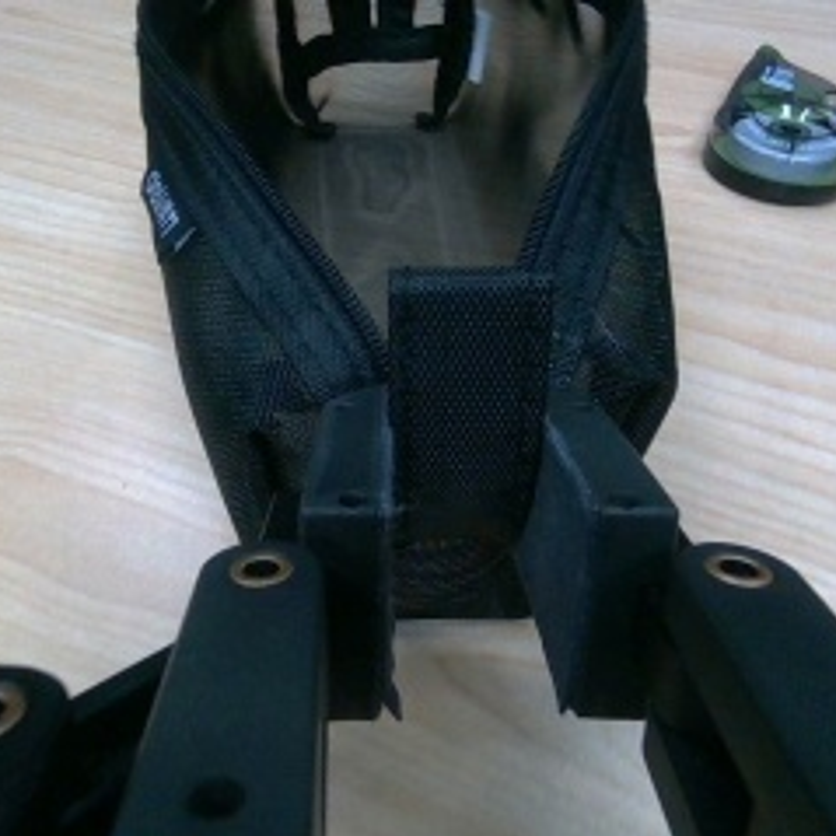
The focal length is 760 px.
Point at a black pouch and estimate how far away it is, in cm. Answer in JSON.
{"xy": [411, 246], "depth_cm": 22.1}
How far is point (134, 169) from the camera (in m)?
0.257
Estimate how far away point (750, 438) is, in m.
0.180
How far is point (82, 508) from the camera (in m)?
0.166
